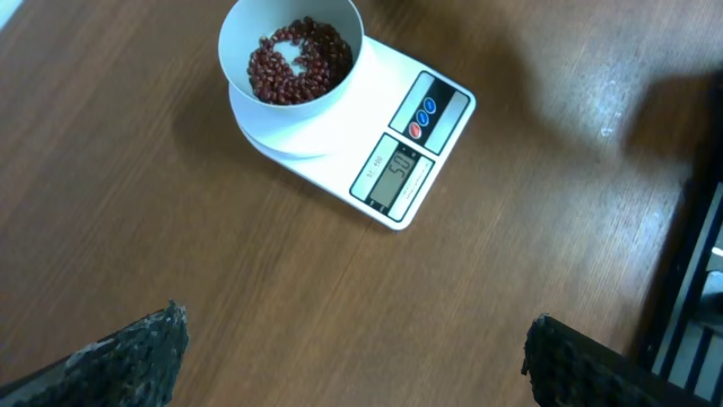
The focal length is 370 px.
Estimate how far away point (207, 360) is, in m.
0.34
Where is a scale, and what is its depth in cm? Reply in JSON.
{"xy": [369, 148], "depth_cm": 34.2}
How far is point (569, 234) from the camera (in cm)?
33.8
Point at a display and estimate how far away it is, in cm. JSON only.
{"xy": [395, 174], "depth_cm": 34.0}
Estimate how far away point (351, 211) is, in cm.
35.4
